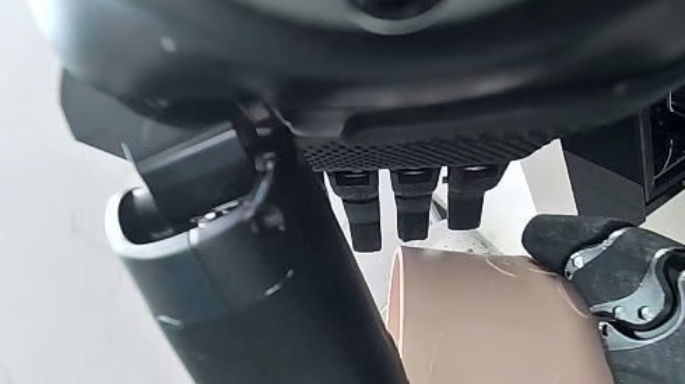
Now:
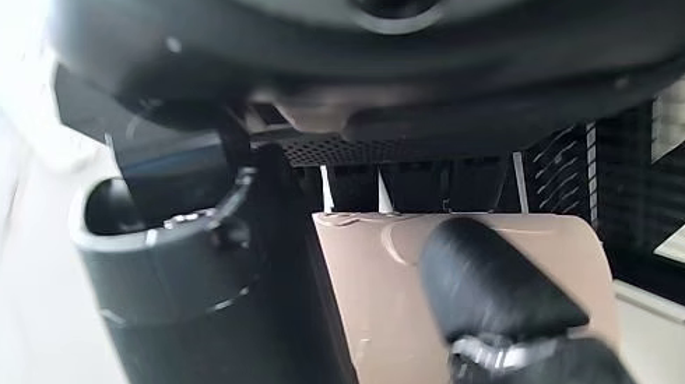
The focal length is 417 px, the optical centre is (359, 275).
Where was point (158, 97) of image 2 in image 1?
on the gripper
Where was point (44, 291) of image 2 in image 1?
hidden
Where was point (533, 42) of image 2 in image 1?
on the gripper
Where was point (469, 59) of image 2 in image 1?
on the gripper
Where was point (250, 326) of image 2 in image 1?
on the gripper
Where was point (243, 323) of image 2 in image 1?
on the gripper
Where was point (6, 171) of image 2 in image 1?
hidden
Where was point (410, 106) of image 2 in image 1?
on the gripper
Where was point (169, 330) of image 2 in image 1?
on the gripper
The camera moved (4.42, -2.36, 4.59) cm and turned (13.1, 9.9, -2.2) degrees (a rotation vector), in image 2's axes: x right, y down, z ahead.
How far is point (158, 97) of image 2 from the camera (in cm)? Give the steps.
Match in image 1: it moves with the camera, so can't triangulate
Depth ≈ 5.1 cm
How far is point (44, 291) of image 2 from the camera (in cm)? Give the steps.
Match in image 1: hidden, so can't triangulate
Depth ≈ 44.3 cm
